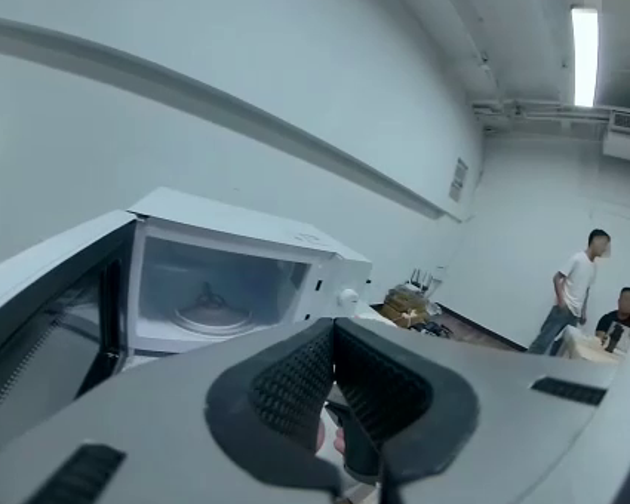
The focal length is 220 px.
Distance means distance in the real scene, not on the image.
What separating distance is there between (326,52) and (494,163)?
10.376ft

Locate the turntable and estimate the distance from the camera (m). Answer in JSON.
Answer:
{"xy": [214, 312], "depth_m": 0.441}

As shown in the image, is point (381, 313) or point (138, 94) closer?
point (138, 94)

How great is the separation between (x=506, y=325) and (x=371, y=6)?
4029mm

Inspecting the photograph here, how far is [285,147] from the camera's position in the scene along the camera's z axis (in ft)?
4.563

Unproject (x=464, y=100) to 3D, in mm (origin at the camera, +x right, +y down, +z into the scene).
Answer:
(1921, -1883, 2080)

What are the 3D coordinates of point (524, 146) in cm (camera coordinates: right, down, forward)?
(312.3, -145.5, 229.0)

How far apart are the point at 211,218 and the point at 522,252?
144.47 inches

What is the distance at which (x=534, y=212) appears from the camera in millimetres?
2272

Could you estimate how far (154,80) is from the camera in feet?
2.768

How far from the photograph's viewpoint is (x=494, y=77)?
5.158 ft

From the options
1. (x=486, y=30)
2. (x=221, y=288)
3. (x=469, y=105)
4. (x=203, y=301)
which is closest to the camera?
(x=203, y=301)

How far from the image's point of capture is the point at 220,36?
2.608ft

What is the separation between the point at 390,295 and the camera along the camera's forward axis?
2694 millimetres

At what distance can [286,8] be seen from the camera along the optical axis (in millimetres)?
857

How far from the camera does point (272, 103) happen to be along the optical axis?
1.090m

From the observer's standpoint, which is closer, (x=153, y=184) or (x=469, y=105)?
(x=153, y=184)

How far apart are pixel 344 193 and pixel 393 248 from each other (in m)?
1.024
